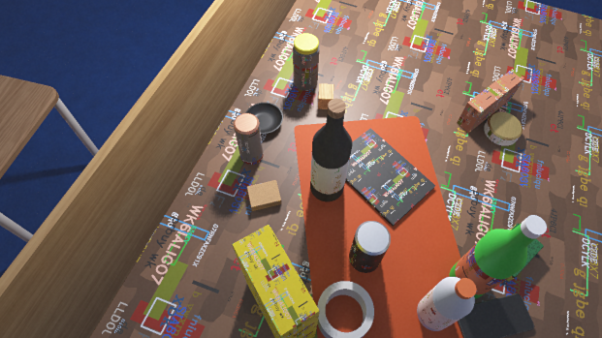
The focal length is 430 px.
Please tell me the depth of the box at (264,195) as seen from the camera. 94.3 cm
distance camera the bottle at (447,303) 70.3 cm
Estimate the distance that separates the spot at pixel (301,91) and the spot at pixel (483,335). 68.6 cm
